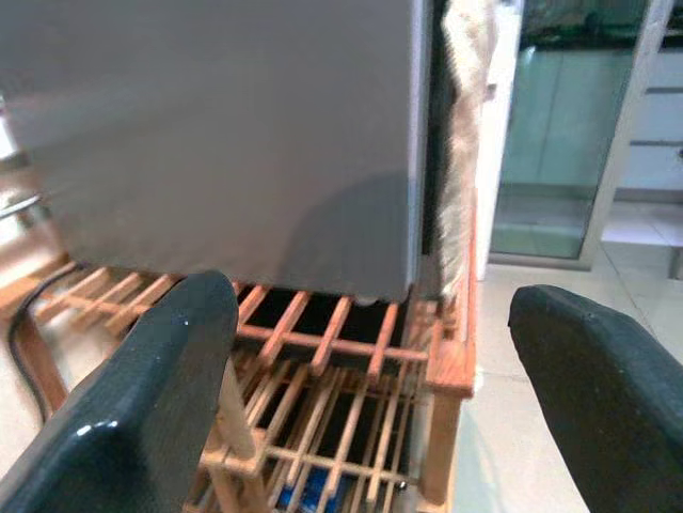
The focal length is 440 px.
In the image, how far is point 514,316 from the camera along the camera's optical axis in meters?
0.101

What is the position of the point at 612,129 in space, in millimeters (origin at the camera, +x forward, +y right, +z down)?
(1346, 835, -406)

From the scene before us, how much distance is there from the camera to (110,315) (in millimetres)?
437

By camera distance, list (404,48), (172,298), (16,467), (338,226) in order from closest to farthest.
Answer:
1. (16,467)
2. (172,298)
3. (404,48)
4. (338,226)

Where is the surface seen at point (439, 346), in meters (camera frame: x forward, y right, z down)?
(0.370, 0.081, 0.074)

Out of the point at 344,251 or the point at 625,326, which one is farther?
the point at 344,251

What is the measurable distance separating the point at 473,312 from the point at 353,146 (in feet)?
0.656

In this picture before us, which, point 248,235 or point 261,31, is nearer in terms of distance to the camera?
point 261,31

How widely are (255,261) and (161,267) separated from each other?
0.114 metres

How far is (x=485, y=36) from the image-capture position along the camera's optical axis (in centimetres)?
27.6

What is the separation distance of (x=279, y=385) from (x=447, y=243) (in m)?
0.338

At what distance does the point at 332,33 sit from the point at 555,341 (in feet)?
0.872

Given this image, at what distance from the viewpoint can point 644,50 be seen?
48.38 inches

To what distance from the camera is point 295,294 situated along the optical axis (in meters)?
0.430

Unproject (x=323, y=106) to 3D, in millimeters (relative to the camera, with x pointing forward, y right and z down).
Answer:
(314, -14, -111)

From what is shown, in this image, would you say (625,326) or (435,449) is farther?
(435,449)

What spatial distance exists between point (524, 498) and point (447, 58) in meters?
0.906

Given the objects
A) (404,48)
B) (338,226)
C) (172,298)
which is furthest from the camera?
(338,226)

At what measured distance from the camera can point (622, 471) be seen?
0.065m

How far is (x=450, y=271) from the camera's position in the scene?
1.166ft

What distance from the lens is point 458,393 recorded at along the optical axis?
1.095ft

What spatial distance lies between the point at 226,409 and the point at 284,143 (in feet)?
0.836

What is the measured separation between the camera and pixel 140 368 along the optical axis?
0.203 feet
